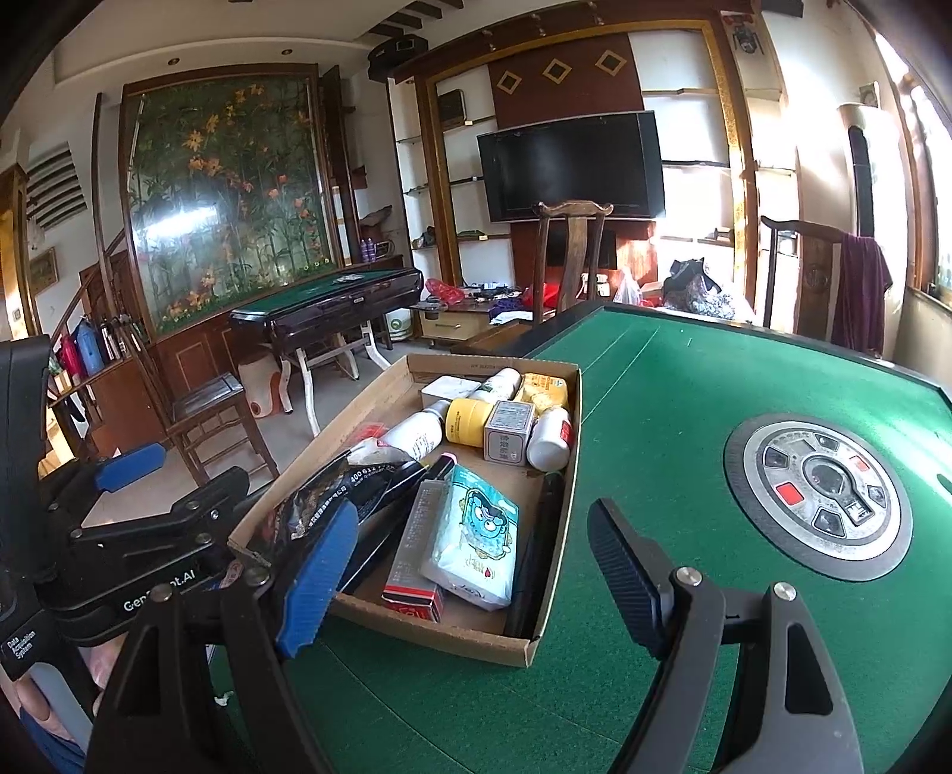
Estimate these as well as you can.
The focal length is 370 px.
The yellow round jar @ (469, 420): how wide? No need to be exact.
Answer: 3 cm
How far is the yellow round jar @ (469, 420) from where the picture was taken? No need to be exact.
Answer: 30 cm
